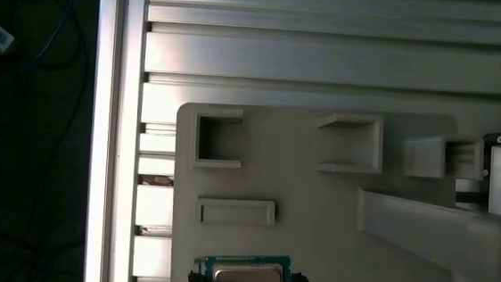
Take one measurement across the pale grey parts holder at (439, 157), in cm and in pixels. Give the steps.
Actual size ~ 2.8 cm
Edges: (442, 178), (444, 135)
Apparent size = sqrt((444 - 442)**2 + (178 - 135)**2) = 43 px
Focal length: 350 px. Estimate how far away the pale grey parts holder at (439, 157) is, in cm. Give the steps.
Distance = focal length * actual size / apparent size = 350 * 2.8 / 43 = 22.8 cm
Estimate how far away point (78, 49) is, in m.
1.095
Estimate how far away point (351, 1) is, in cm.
27.7
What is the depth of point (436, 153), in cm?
23.5
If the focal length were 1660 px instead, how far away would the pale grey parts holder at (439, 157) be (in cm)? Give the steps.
Distance = focal length * actual size / apparent size = 1660 * 2.8 / 43 = 108.1 cm
